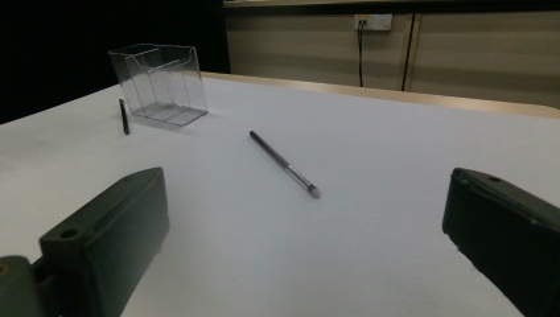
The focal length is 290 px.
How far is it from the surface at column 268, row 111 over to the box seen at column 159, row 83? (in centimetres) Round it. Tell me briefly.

Straight line: 16 cm.

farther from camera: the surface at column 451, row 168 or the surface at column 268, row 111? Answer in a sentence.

The surface at column 268, row 111 sits farther back.

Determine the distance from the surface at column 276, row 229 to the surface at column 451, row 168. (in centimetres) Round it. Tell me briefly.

Around 19 cm.

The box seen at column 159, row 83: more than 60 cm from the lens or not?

nope

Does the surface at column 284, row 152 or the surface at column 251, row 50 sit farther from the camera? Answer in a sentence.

The surface at column 251, row 50 is further away.

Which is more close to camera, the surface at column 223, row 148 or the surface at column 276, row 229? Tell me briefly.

Should be the surface at column 276, row 229.

